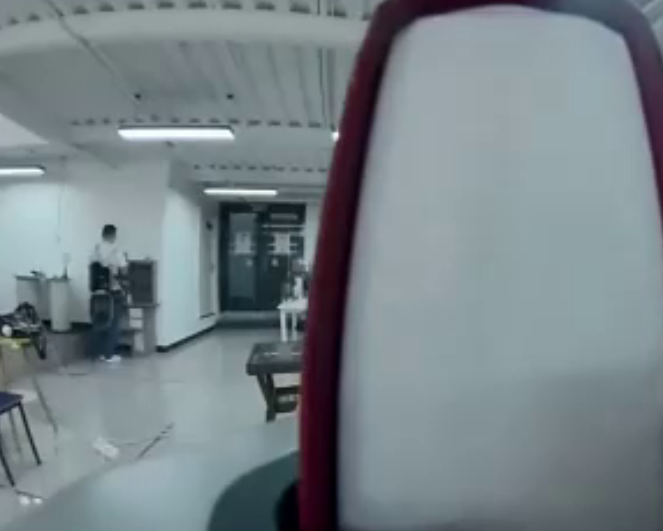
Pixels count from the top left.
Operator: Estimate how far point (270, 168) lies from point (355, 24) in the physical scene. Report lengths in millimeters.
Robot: 3906 millimeters
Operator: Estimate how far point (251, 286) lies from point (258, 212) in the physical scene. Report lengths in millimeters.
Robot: 1218 millimeters
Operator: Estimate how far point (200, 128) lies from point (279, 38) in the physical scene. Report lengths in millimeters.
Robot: 1478 millimeters
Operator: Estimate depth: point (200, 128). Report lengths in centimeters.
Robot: 341.2 centimeters
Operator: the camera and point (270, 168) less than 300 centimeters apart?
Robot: no
